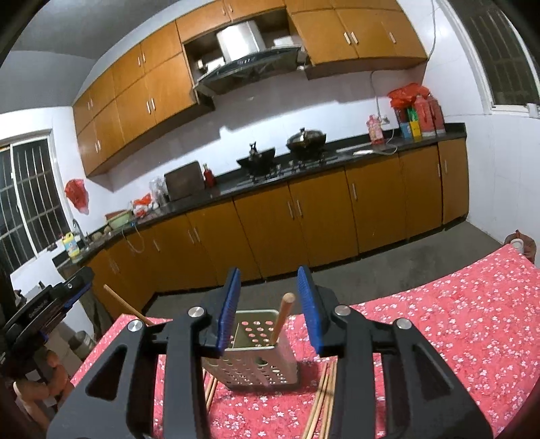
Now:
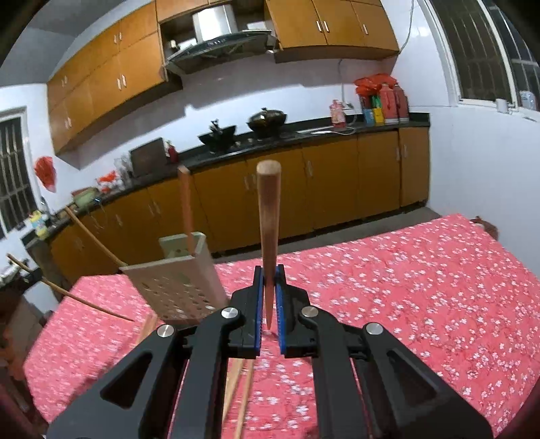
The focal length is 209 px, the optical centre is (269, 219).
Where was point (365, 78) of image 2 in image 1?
[398, 89]
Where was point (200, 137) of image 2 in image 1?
[238, 162]
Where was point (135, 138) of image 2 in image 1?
[170, 161]
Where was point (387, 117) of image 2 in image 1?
[424, 130]
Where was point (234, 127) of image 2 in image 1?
[273, 150]
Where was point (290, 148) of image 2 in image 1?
[334, 171]
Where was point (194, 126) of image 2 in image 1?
[231, 149]
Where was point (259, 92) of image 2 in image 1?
[295, 111]
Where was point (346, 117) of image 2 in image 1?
[384, 133]
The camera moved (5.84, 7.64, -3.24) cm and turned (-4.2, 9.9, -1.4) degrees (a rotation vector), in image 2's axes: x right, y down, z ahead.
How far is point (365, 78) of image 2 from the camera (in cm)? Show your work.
In image 1: (398, 89)
Lens distortion: too large to triangulate
Depth ≈ 150.2 cm
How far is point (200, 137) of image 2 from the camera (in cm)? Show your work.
In image 1: (238, 162)
Lens distortion: too large to triangulate
Depth ≈ 146.2 cm
